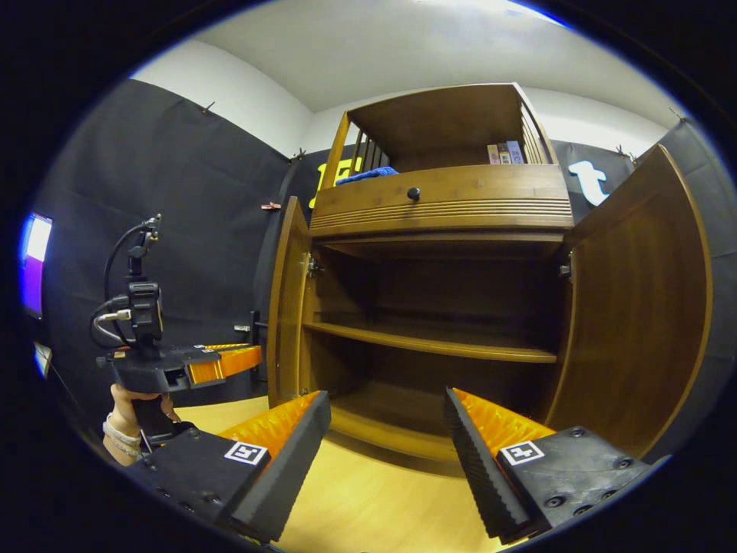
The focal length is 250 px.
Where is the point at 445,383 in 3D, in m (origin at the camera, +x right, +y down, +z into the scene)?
(0.240, 0.386, 0.685)

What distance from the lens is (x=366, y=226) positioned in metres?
0.498

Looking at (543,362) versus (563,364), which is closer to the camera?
(563,364)

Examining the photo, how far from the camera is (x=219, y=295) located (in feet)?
3.140

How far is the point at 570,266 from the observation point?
0.271 meters

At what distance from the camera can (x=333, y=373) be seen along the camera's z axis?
2.123 feet

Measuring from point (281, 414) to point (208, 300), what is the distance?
3.391ft

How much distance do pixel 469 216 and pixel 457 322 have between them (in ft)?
1.428

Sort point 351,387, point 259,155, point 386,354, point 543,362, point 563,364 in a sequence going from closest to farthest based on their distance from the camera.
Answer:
point 563,364 → point 543,362 → point 351,387 → point 386,354 → point 259,155

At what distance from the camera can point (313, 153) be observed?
1279mm

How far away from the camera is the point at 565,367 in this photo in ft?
0.805

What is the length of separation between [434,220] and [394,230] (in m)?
0.084

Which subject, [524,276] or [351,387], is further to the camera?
[351,387]

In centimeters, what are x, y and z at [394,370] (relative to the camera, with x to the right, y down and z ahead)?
(8.4, 36.4, 78.0)

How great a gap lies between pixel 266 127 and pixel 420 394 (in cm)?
204.8

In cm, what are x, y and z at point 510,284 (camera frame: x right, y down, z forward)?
(42.4, 2.6, 64.7)

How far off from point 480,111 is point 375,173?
1.558 feet

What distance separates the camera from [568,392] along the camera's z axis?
0.698 feet

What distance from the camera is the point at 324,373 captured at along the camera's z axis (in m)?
0.613

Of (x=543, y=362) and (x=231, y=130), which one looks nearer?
(x=543, y=362)

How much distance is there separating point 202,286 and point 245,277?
0.236 metres

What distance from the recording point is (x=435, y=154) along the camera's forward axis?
86.2 cm

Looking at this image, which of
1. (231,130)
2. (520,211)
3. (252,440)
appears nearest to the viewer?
(252,440)
